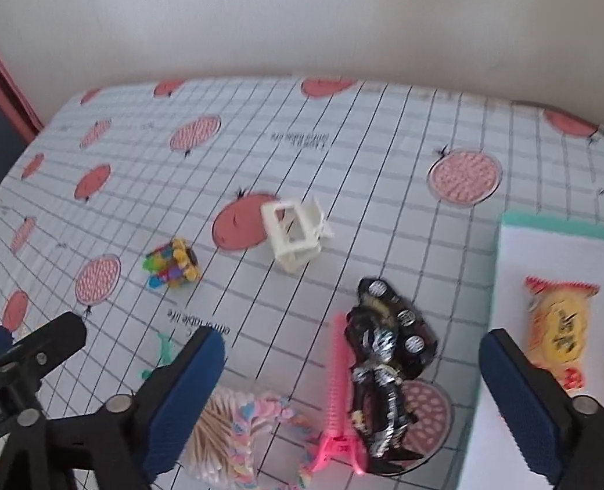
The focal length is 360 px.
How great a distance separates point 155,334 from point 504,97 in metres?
0.482

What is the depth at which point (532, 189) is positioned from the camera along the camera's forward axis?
0.856 ft

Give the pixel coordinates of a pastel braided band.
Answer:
(279, 449)

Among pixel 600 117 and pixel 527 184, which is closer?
pixel 527 184

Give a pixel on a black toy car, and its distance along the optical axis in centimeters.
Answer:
(386, 362), 19.0 centimeters

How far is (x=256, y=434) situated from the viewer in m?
0.219

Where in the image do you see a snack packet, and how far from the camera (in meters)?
(560, 333), 0.171 meters

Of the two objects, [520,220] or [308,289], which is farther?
[308,289]

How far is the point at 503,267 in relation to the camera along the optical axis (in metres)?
0.230

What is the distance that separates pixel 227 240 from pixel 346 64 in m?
0.313

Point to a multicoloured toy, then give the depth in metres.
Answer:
[171, 263], 0.282 metres

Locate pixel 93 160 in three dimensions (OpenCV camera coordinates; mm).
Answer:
(-331, -125, 480)

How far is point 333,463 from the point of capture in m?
0.200

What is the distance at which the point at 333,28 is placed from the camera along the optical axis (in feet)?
1.364

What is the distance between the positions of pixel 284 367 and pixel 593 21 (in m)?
0.465

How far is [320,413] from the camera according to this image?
0.221m

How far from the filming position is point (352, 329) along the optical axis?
200mm

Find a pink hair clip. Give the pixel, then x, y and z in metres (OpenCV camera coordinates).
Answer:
(340,402), at (0.021, 0.096, 0.200)

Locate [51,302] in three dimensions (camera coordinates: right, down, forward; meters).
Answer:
(-0.304, 0.071, 0.348)

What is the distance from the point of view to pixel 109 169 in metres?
0.449

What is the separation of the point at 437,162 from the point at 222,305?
8.93 inches
